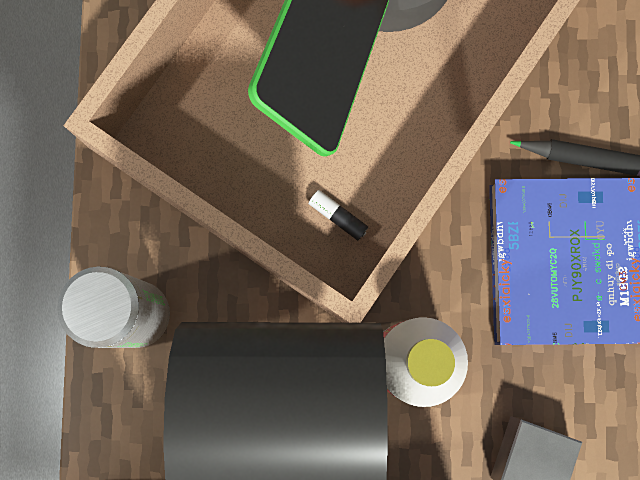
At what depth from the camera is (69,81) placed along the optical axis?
1.641 metres

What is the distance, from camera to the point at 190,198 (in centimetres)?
66.2

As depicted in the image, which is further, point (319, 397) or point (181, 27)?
point (181, 27)

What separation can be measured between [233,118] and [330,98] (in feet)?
0.428

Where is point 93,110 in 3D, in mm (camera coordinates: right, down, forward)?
(-166, -95, 670)

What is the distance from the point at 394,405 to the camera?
0.718 metres

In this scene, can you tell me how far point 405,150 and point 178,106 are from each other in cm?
18.8

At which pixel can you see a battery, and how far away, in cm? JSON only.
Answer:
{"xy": [338, 215], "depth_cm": 71.9}

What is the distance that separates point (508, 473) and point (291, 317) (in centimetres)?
20.3

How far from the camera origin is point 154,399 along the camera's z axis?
719mm

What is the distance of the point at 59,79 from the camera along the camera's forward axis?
5.385 feet

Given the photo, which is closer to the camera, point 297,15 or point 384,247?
point 297,15

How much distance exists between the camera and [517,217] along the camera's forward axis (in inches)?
27.98

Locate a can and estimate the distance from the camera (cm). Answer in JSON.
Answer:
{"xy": [112, 309], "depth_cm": 59.3}

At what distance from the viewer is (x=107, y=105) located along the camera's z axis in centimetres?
68.3

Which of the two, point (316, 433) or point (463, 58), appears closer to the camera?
point (316, 433)

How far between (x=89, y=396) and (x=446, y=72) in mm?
387

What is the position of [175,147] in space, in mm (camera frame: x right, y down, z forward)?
(-117, -75, 740)

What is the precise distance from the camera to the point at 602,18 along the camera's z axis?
75.6 centimetres
